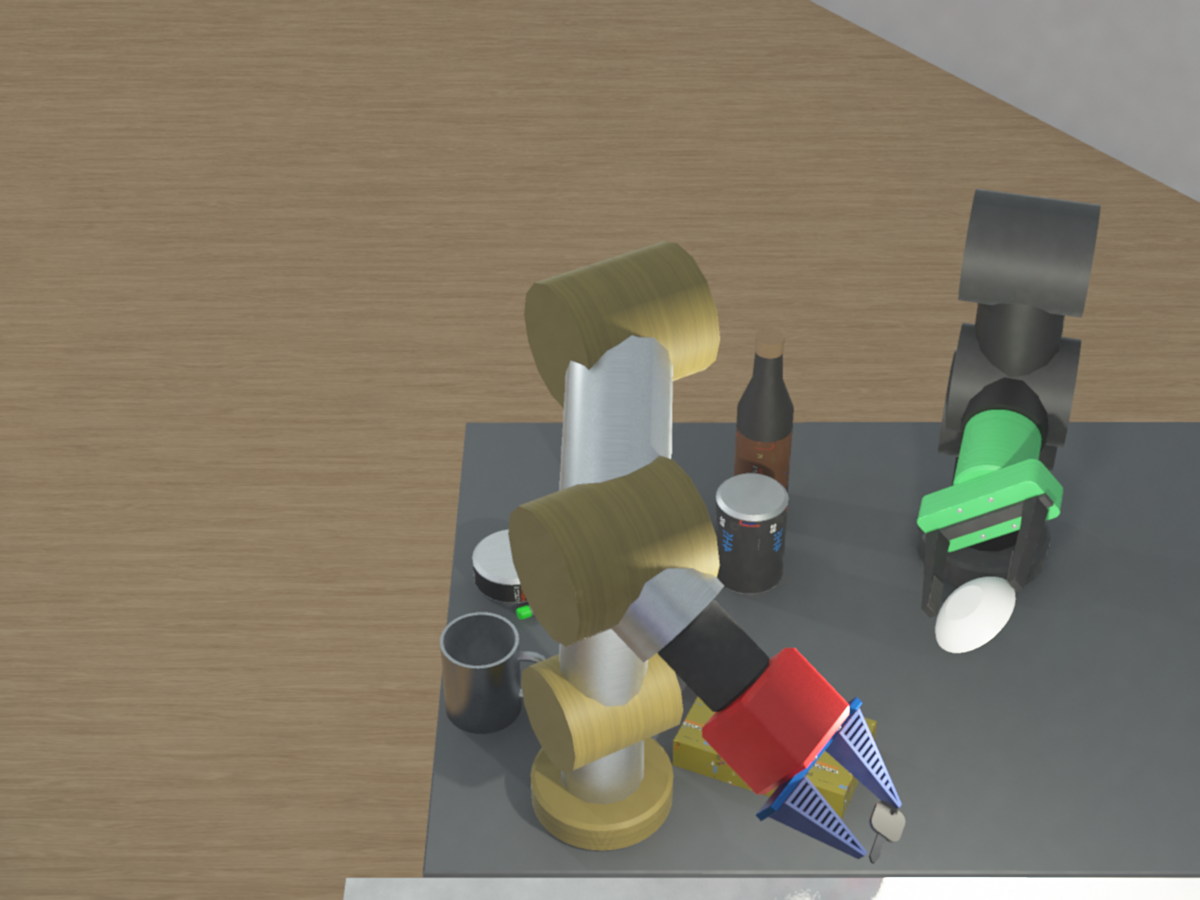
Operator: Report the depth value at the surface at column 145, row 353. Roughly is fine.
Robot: ~3.9 m
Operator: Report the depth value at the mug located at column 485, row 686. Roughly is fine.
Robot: ~1.8 m
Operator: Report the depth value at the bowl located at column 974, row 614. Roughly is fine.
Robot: ~1.7 m
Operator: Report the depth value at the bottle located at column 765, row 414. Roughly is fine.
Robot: ~2.0 m
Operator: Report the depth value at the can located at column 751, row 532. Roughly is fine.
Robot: ~1.9 m
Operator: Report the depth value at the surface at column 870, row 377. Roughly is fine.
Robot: ~3.8 m
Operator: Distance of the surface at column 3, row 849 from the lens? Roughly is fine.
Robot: ~2.9 m
